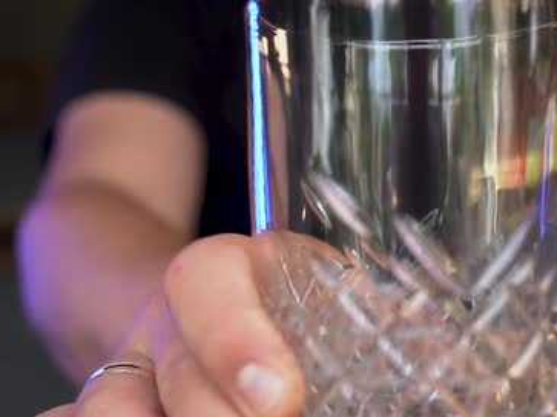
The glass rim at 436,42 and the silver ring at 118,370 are 6 inches apart.
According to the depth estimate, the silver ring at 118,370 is 22 inches from the camera.
